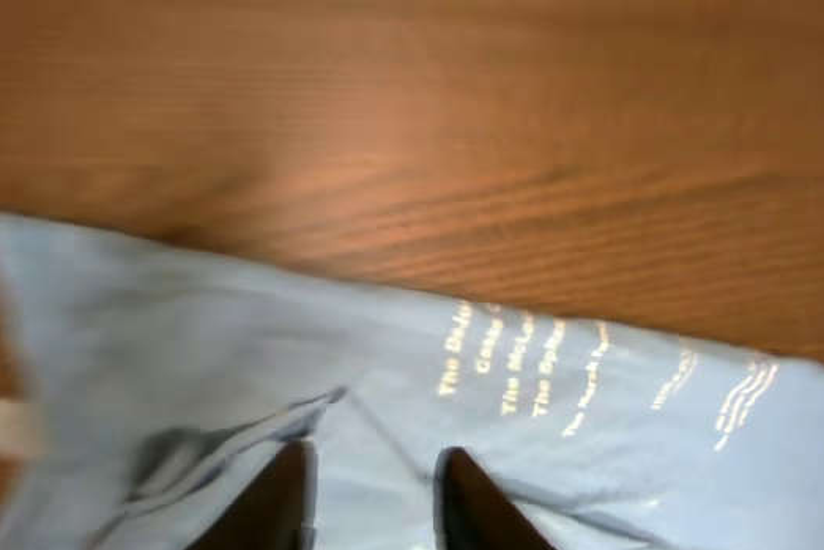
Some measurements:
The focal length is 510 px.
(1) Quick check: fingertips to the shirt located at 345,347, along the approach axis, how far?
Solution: 17.2 centimetres.
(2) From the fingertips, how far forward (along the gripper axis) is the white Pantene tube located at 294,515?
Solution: I can't tell, because I don't see any white Pantene tube.
